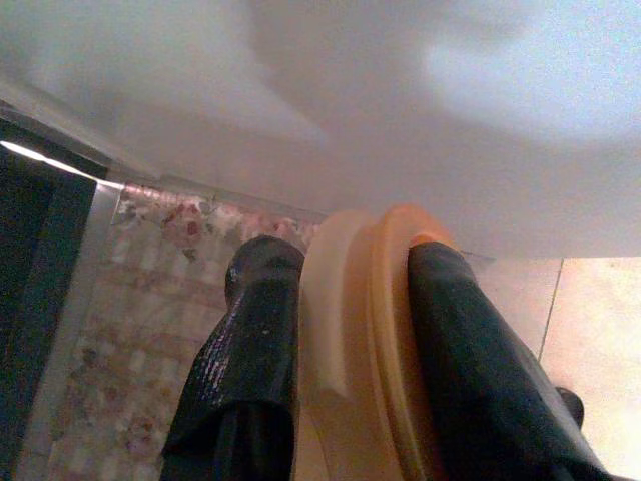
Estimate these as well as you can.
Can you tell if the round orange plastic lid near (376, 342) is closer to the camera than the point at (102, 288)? yes
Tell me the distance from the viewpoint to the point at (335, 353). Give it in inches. about 2.6 inches
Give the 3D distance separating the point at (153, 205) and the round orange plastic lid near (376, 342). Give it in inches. about 26.1 inches
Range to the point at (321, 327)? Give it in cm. about 7.0 centimetres
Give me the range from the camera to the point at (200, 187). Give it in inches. about 25.9 inches
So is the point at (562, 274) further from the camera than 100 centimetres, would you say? no
